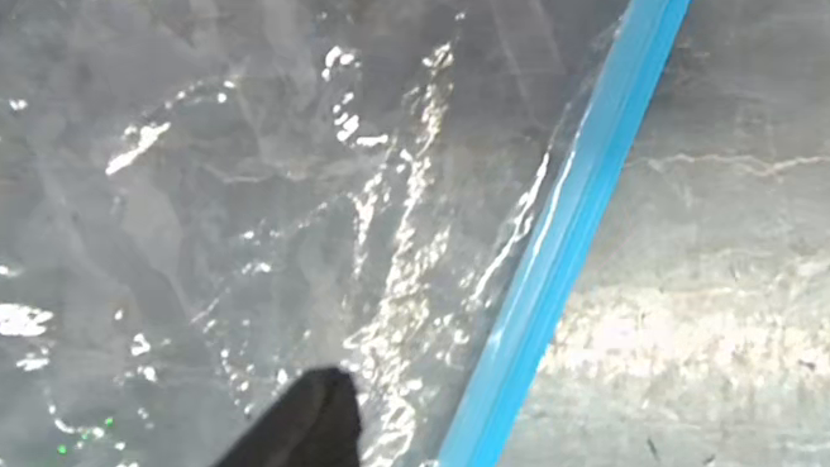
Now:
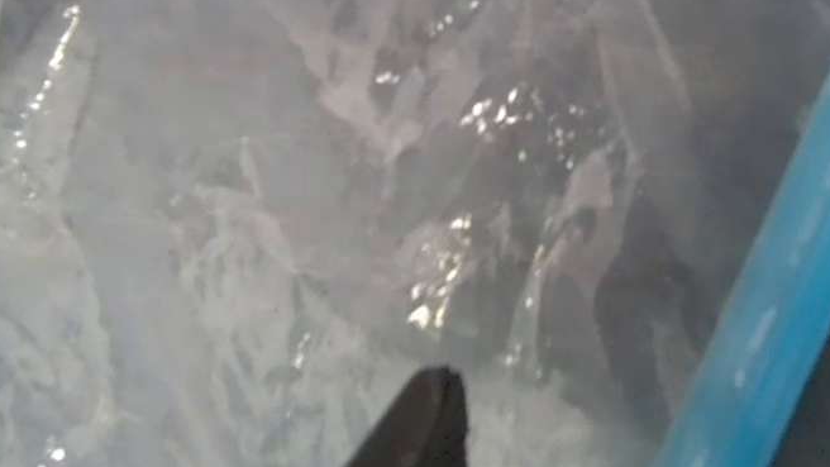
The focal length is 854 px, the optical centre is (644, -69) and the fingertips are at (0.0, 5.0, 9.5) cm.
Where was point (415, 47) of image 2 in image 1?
[350, 2]
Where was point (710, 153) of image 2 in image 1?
[558, 55]
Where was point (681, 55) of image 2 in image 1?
out of view
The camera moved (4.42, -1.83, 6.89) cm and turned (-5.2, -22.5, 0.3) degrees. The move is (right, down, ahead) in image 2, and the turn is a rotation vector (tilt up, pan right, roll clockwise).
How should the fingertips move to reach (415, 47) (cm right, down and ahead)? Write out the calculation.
In image 1: (350, 2)
Lens distortion: small
Corrected for the turn = (350, 2) rotated by (5.2, 22.5, -0.3) degrees = (697, -78)
Parallax in x = 697 − 415 = 282 px
Pixels from centre = 697 − 644 = 53 px
Depth = (focal length × move right − pixels from centre × move ahead) / parallax = (854 × 4.42 − 53 × 6.89) / 282 = (3774.68 − 365.17) / 282 = 3409.51 / 282 = 12.1 cm
Right of the camera ≈ -3.3 cm
Down from the camera ≈ 1.5 cm
Offset = (right, down, depth) − fingertips = (-3.3, 1.5, 12.1) − (0.0, 5.0, 9.5) = (-3.3, -3.5, 2.6) cm
Would closing now pinch that exact spot? no
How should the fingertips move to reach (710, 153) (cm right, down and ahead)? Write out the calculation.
In image 1: (558, 55)
Lens distortion: small
Corrected for the turn = (558, 55) rotated by (5.2, 22.5, -0.3) degrees = (901, -21)
Parallax in x = 901 − 710 = 191 px
Pixels from centre = 901 − 644 = 257 px
Depth = (focal length × move right − pixels from centre × move ahead) / parallax = (854 × 4.42 − 257 × 6.89) / 191 = (3774.68 − 1770.73) / 191 = 2003.95 / 191 = 10.5 cm
Right of the camera = (x − centre x) × depth / focal length = (710 − 644) × 10.5 / 854 = 0.8 cm
Down from the camera = (y − centre y) × depth / focal length = (153 − (-69)) × 10.5 / 854 = 2.7 cm
Offset = (right, down, depth) − fingertips = (0.8, 2.7, 10.5) − (0.0, 5.0, 9.5) = (0.8, -2.3, 1.0) cm
Would closing now pinch that exact spot? no
